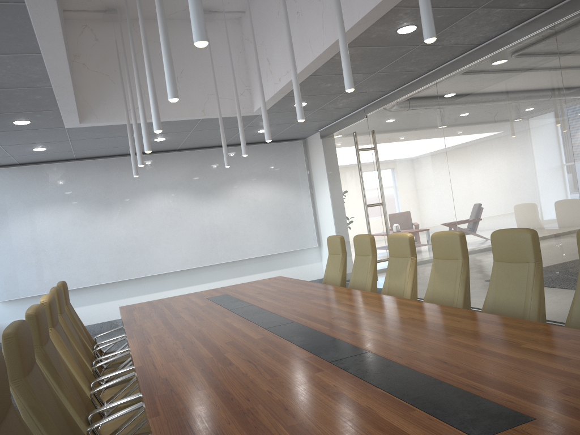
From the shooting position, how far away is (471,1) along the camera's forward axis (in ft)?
15.5

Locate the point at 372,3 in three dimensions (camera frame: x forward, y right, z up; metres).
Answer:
(4.50, 0.74, 1.91)

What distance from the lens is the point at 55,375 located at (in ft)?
10.7

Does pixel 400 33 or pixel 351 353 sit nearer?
pixel 351 353

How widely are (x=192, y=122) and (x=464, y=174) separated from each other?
14.1ft

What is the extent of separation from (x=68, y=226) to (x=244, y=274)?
376 cm

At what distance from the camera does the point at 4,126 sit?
6690mm

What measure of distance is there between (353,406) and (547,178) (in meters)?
4.49

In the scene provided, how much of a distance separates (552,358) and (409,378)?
69 cm

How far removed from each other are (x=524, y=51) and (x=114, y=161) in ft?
25.2

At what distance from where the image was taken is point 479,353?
2.63m

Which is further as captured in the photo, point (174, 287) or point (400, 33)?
point (174, 287)

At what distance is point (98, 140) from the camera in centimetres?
849

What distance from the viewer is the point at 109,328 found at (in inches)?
399

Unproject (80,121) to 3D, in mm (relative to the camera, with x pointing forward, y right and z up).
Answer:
(7151, -2980, 1367)

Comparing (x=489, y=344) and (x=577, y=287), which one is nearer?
(x=489, y=344)

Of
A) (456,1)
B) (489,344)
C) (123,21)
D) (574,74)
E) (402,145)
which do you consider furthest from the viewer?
(402,145)

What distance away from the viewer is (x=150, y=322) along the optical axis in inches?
202

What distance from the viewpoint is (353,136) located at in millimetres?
9160

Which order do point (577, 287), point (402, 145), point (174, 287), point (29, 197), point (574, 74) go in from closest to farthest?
point (577, 287)
point (574, 74)
point (402, 145)
point (29, 197)
point (174, 287)

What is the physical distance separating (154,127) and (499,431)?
3474 mm

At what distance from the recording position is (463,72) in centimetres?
661

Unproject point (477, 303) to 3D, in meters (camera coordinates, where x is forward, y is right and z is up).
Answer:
(6.98, 2.60, -1.20)
